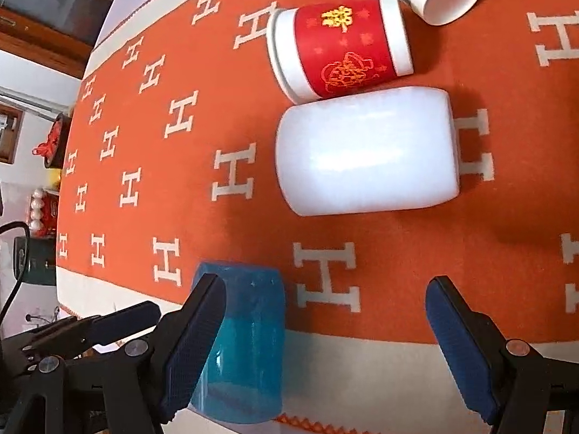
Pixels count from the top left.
Is the white cup at (377, 150) too wide for a 30 mm grip?
(a) No (b) Yes
b
With the gripper camera fixed, should the white cup at (377, 150) be shifted right or left to centre it horizontally?
(a) left (b) right
a
Choose right or left: where is the blue cup at (239, 388) relative to the white cup at (377, 150) in the photo?
(a) left (b) right
a
With the red cup at (326, 50) as the goal, is the required motion of the blue cup at (239, 388) to the left or to the right in the image?
(a) right (b) left
a
